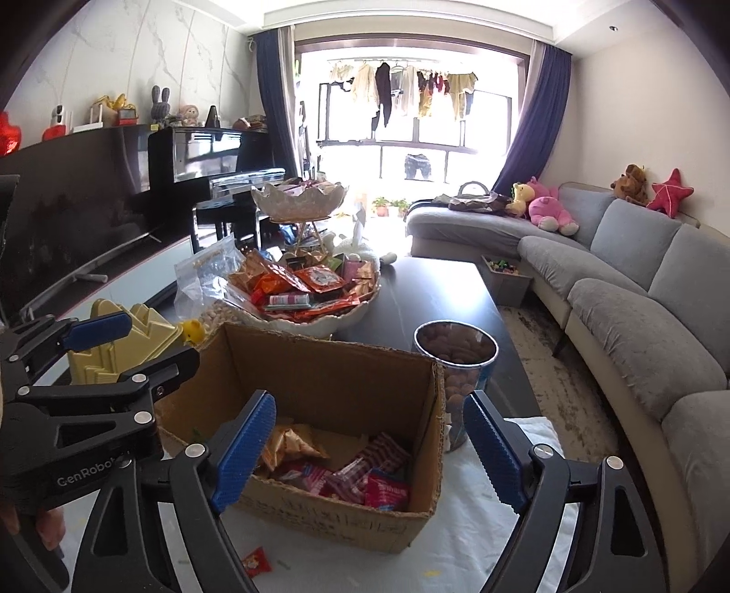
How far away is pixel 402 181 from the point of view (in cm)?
363.8

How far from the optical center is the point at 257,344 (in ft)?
0.925

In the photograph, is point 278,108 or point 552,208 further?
point 278,108

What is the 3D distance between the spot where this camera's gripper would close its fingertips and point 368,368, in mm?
136

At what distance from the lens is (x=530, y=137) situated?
1870 millimetres

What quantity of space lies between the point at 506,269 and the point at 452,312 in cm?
115.8

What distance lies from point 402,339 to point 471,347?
0.749 feet

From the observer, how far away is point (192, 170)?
140.2 centimetres

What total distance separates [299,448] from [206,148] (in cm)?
207.3

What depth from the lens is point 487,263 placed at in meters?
1.550

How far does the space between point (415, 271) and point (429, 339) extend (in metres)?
0.553

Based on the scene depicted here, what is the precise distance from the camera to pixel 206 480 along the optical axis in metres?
0.062

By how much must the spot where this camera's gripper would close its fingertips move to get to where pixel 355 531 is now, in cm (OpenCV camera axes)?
(-1.1, 12.1, 3.1)

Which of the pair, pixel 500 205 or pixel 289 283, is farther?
pixel 500 205

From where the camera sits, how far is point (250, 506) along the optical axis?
197 millimetres

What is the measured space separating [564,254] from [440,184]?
2875mm

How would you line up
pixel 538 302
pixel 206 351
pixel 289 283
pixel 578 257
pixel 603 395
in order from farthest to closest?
pixel 538 302 → pixel 578 257 → pixel 603 395 → pixel 289 283 → pixel 206 351

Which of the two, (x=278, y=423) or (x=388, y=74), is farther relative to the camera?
(x=388, y=74)

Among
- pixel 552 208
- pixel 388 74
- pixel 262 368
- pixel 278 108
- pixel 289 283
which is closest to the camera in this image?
pixel 262 368

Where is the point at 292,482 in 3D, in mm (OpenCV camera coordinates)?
(-83, 183, 259)

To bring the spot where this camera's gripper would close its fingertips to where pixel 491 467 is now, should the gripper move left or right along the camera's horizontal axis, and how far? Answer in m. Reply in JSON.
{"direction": "right", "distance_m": 0.042}

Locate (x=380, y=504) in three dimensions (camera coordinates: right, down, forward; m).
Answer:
(0.011, 0.176, 0.219)

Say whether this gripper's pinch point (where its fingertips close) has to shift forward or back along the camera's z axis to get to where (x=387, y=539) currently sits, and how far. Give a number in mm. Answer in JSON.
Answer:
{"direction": "forward", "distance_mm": 32}

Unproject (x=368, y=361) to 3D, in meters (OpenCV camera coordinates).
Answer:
(0.000, 0.044, 0.261)

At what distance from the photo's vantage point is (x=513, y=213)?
1923 millimetres

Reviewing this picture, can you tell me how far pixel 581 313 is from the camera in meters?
0.869

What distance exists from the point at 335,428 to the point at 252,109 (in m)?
3.150
